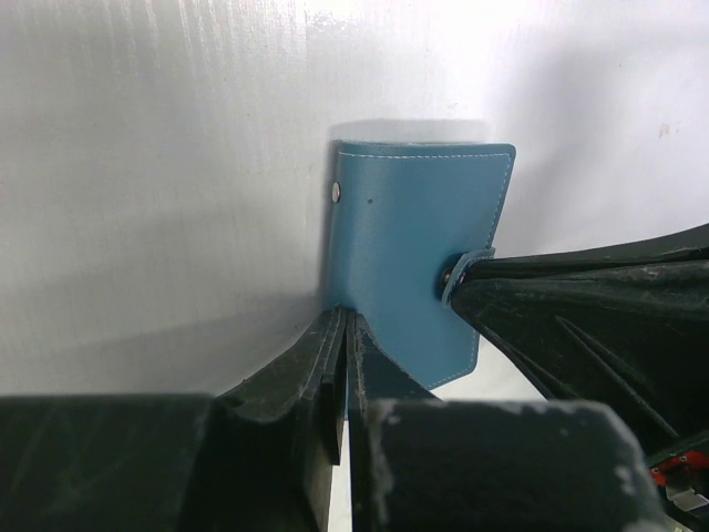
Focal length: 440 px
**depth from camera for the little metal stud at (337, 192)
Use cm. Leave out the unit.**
14.0

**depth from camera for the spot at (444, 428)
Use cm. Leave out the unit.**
3.2

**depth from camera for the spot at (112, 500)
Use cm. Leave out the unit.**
2.9

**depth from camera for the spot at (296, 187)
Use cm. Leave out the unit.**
13.7

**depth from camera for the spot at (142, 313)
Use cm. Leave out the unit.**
12.0

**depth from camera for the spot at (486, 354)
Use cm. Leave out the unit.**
25.2

